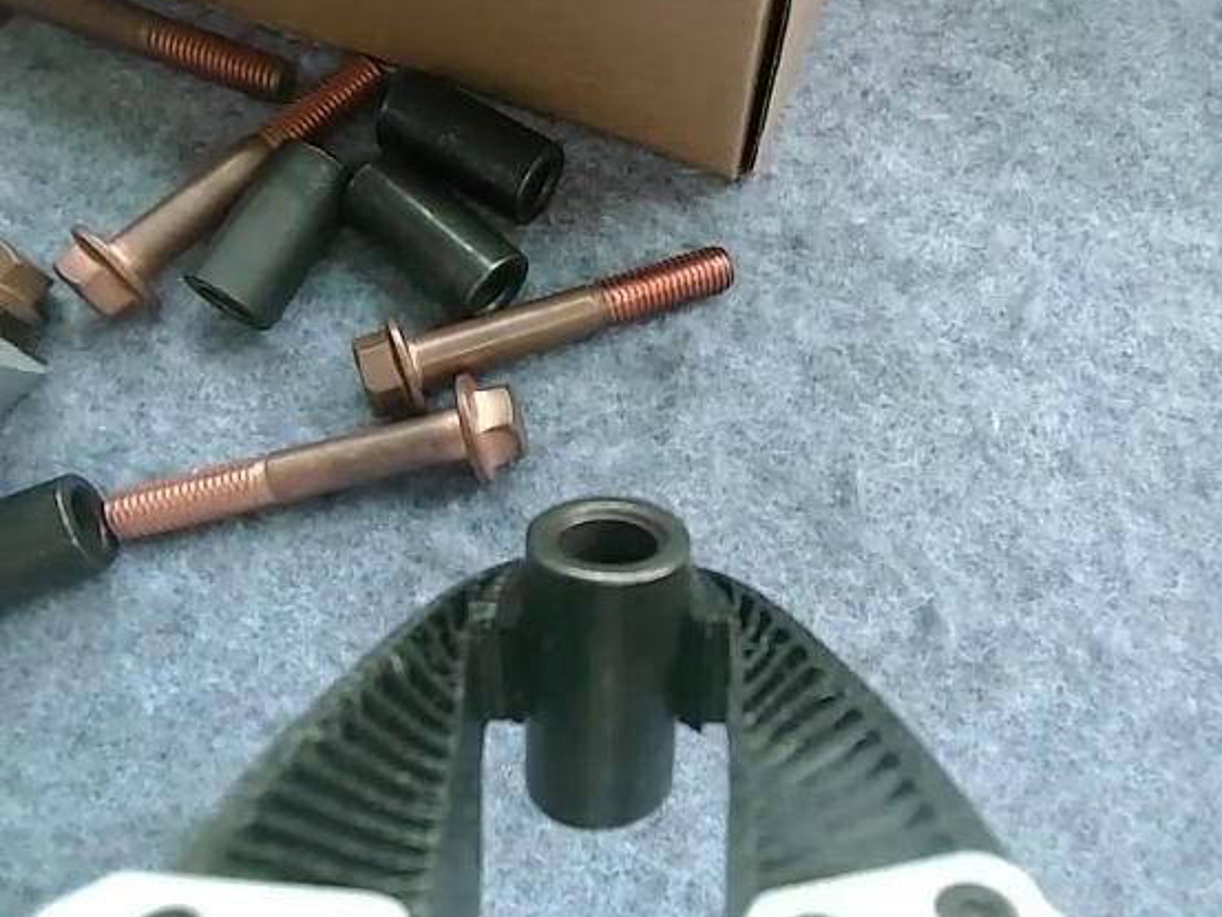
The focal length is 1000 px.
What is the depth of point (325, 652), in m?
0.177
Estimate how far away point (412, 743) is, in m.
0.093
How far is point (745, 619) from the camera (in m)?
0.117
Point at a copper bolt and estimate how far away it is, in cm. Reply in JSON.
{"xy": [401, 365], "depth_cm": 17.9}
